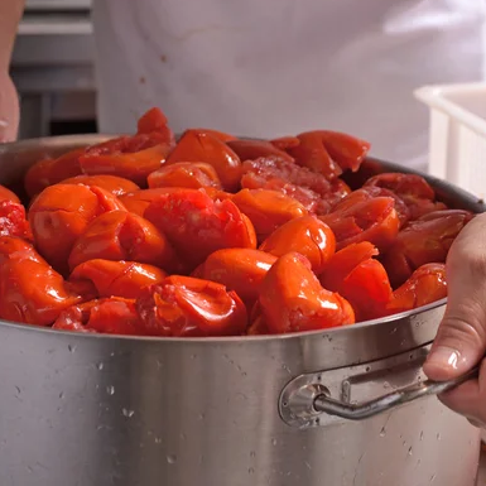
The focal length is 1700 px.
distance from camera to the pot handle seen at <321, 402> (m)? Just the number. 0.863
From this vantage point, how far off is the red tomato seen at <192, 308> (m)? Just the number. 0.901
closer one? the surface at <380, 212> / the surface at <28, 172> surface at <380, 212>
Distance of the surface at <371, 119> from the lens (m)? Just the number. 1.573
